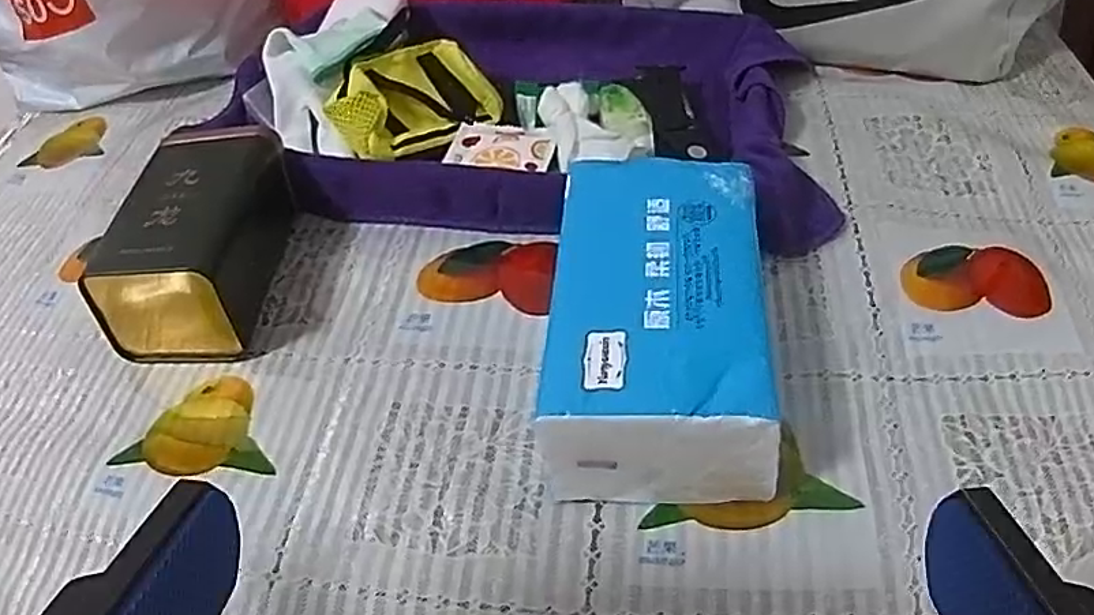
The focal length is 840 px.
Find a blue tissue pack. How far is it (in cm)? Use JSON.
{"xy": [656, 293], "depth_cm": 32.8}
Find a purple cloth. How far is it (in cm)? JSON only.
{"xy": [430, 201], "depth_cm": 45.3}
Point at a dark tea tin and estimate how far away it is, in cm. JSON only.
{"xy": [183, 237], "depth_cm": 37.0}
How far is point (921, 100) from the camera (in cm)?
54.3
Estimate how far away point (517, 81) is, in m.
0.573
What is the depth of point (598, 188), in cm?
38.5
